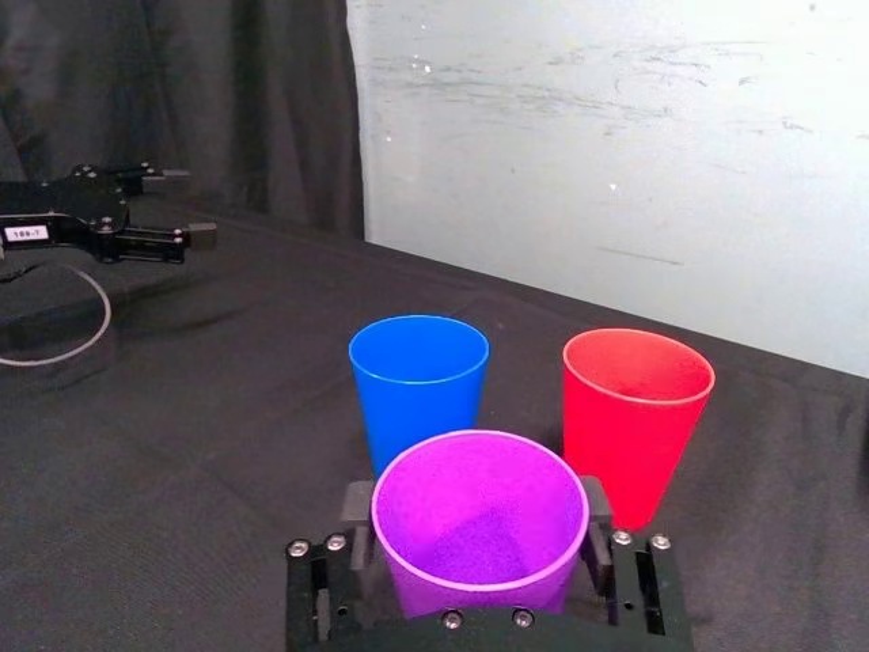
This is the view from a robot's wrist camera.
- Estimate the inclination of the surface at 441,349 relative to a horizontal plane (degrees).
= 87
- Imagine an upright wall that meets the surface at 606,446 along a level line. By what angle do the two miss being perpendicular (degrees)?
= 82
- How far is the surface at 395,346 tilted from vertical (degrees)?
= 4
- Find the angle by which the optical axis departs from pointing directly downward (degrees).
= 63
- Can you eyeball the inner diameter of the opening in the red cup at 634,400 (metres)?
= 0.06
